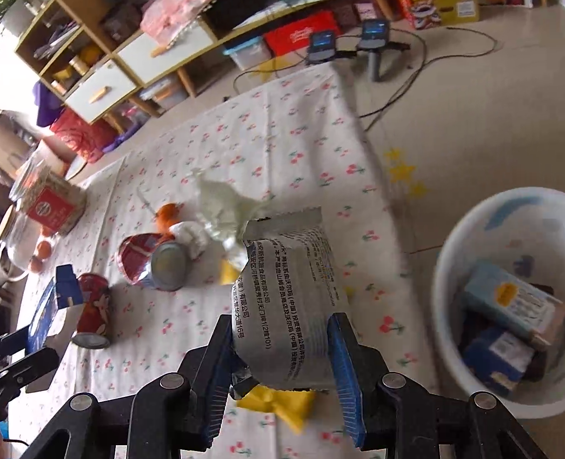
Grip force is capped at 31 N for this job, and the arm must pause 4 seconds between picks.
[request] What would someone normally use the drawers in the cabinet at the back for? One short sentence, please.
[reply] Drawers are normally used for storing things out of the way.
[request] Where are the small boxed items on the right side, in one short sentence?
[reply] They are inside the round white container.
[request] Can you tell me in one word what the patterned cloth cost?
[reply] Unknown
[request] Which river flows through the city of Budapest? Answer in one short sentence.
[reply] The Danube flows through Budapest.
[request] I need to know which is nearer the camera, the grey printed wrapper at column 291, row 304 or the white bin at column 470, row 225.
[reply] The nearer one is the grey printed wrapper.
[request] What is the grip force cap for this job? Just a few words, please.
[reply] 31 N
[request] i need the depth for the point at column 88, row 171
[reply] I'd say 148.2 cm.
